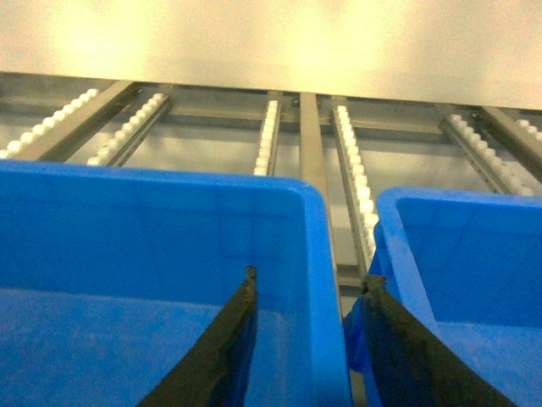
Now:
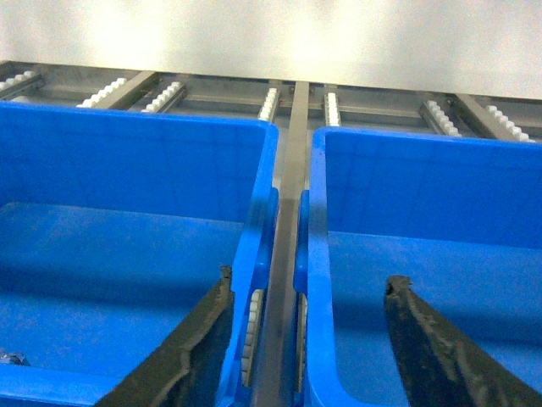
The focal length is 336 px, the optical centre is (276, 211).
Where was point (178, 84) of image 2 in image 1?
[161, 96]
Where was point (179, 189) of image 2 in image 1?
[165, 269]
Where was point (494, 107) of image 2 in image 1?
[526, 121]
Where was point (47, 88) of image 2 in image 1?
[3, 101]
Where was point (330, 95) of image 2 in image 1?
[341, 109]
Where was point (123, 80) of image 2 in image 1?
[94, 92]
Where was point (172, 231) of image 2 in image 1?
[156, 327]
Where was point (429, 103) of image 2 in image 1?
[453, 117]
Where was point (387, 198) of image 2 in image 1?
[468, 280]
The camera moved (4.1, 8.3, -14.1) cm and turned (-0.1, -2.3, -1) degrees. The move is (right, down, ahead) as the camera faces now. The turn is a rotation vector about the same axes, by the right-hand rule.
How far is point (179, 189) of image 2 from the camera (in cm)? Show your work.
Same point in image 1: (165, 269)
Lens distortion: small
With the camera's turn undone = (165, 269) rotated by (0.1, 2.3, 1) degrees = (179, 266)
Disparity in y = 266 − 189 = 77 px
Pixels from centre = 266 − 211 = 55 px
Depth = (focal length × move down − pixels from centre × move ahead) ÷ disparity = (336 × 8.3 − 55 × (-14.1)) ÷ 77 = (2788.8 − (-775.5)) ÷ 77 = 3564.3 ÷ 77 = 46.3 cm
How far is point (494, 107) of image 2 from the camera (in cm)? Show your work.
Same point in image 1: (526, 121)
Lens distortion: small
With the camera's turn undone = (526, 121) rotated by (0.1, 2.3, 1) degrees = (549, 122)
Disparity in x = 549 − 494 = 55 px
Pixels from centre = 549 − 276 = 273 px
Depth = (focal length × move right − pixels from centre × move ahead) ÷ disparity = (336 × 4.1 − 273 × (-14.1)) ÷ 55 = (1377.6 − (-3849.3)) ÷ 55 = 5226.9 ÷ 55 = 95.0 cm
